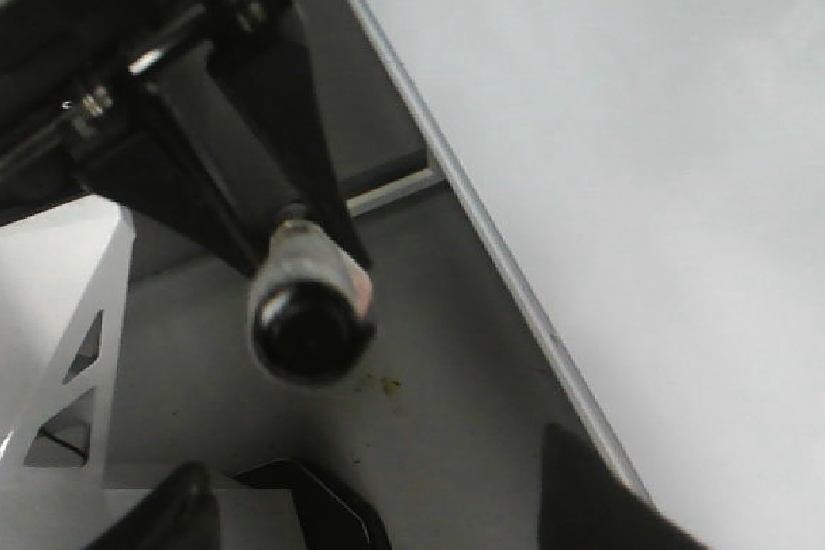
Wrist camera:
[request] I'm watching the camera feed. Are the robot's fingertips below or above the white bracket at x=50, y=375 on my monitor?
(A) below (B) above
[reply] A
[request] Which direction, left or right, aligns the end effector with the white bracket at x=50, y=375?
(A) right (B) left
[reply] B
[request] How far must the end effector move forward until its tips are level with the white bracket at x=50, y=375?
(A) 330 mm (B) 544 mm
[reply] A
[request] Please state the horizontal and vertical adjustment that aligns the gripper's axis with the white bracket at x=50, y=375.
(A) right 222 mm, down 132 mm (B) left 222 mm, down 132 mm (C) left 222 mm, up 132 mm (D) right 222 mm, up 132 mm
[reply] B
